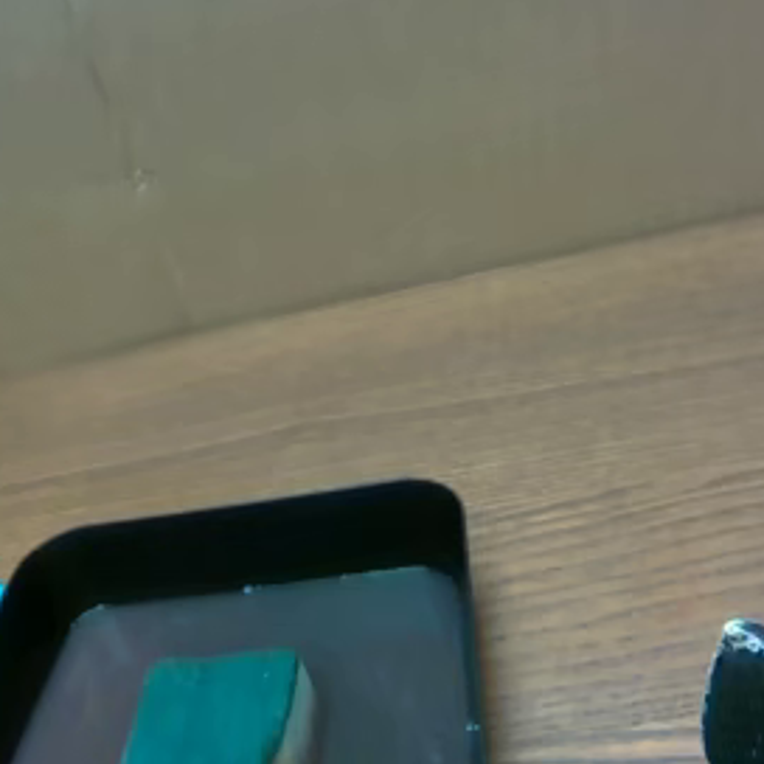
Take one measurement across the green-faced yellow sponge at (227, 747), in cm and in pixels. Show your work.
Real size: about 5.9 cm
Edges: (127, 747), (313, 747)
Size in the image = 313 - 127 = 186 px
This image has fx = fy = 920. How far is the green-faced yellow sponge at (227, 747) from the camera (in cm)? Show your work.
Distance from the camera = focal length * real size / size in the image = 920 * 5.9 / 186 = 29.2 cm
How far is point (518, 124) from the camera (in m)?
0.575
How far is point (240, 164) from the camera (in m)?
0.603
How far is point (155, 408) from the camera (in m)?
0.576
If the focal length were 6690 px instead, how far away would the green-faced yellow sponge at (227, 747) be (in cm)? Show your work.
Distance from the camera = focal length * real size / size in the image = 6690 * 5.9 / 186 = 212.2 cm
